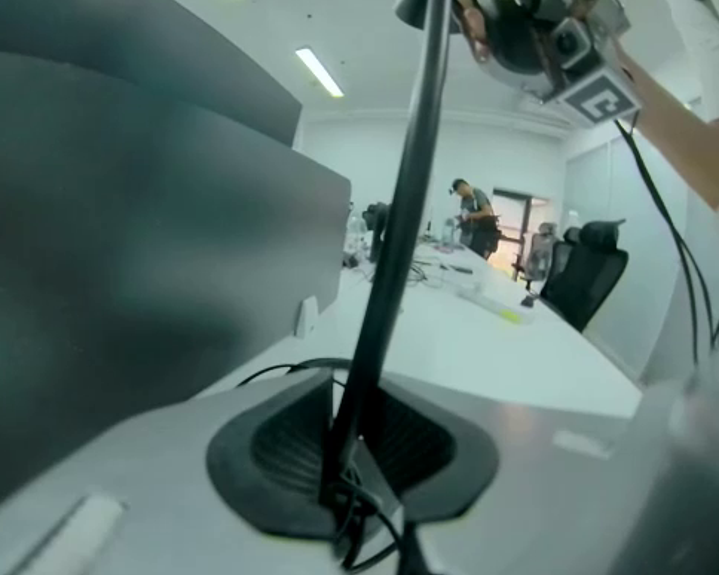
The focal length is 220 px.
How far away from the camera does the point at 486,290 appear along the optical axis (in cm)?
64.0

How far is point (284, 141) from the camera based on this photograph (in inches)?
18.44

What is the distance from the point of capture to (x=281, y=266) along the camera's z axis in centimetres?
27.2

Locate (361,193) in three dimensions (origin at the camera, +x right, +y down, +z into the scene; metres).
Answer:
(0.061, -1.809, 4.098)

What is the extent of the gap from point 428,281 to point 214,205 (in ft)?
2.458

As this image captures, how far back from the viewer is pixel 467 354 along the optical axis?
0.364 meters

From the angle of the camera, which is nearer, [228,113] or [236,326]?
[236,326]

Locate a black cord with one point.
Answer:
[375, 544]

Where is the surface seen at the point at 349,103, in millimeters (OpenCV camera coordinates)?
(-136, -3849, 3801)

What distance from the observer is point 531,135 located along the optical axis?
3063 millimetres

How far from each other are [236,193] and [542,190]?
4962 millimetres

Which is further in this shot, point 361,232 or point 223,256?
point 361,232

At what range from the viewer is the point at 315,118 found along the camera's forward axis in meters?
3.856

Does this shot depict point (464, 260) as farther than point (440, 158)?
No

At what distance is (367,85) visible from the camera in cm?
318.3

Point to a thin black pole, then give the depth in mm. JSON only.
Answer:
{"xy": [397, 217], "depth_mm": 70}

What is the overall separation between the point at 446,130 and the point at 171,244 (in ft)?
15.483

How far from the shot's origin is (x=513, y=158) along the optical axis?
3287mm

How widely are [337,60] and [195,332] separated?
4341 millimetres
